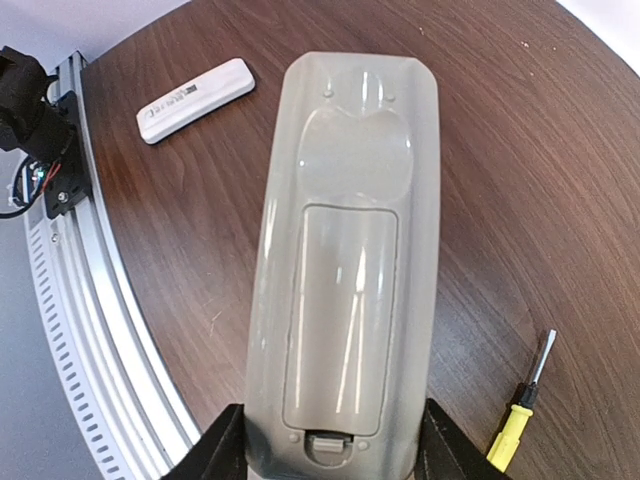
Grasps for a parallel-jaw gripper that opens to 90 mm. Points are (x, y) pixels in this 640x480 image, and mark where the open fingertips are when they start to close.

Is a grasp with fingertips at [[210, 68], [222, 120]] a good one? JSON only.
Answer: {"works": true}

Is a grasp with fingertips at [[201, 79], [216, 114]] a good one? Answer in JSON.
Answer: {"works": true}

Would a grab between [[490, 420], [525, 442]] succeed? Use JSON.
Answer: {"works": true}

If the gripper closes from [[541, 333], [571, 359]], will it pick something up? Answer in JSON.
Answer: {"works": false, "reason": "off_balance"}

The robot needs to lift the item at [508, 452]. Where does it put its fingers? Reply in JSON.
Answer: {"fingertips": [[506, 387], [539, 401]]}

